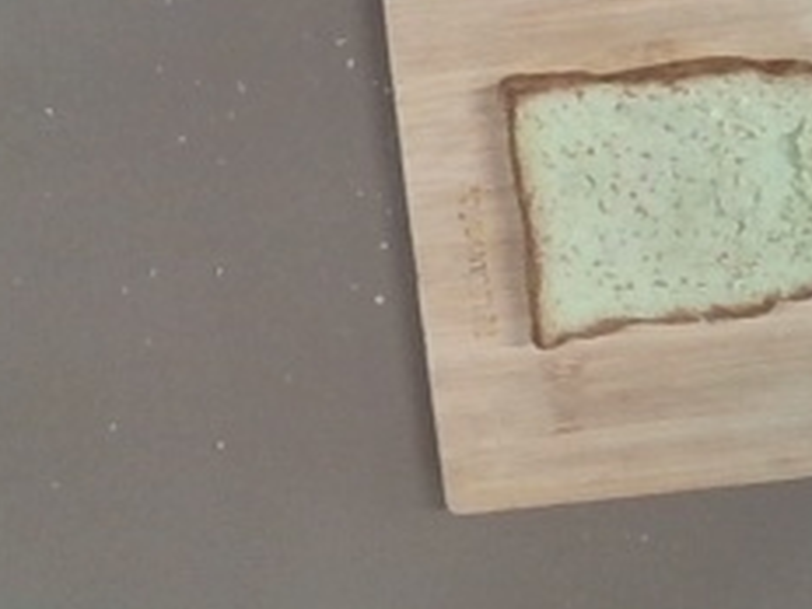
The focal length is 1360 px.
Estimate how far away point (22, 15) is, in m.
0.573
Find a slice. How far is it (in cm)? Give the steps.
Location: (691, 190)
Opposite edges: (675, 63), (708, 320)
Size in the image = √((708 − 675)² + (320 − 63)²) = 259 px
True size ≈ 10.8 cm
Depth = focal length × true size ÷ size in the image = 1360 × 10.8 ÷ 259 = 56.7 cm
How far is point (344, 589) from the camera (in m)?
0.637
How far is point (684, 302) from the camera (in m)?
0.567
